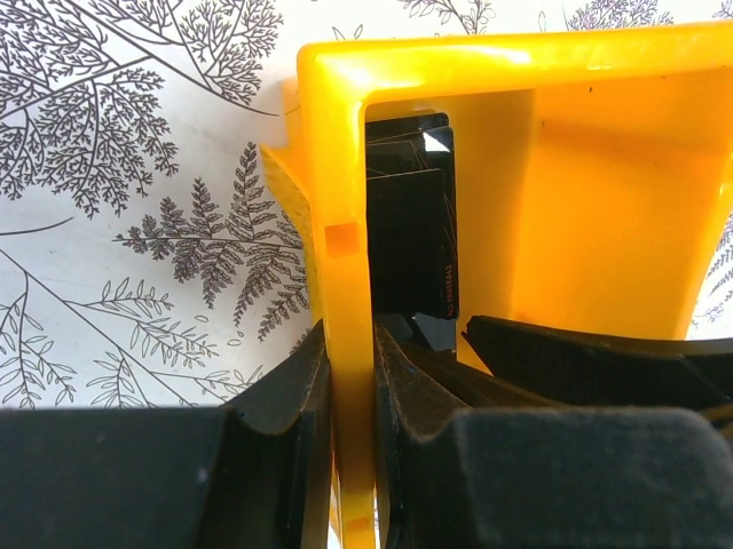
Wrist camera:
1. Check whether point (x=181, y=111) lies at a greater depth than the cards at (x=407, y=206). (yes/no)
no
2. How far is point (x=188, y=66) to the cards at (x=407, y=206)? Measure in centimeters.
about 8.4 cm
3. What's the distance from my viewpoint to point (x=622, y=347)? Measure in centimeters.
about 14.2 cm
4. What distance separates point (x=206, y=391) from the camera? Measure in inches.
about 7.1 in
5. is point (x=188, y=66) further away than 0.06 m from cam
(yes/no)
yes
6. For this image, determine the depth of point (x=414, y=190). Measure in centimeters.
about 16.3 cm
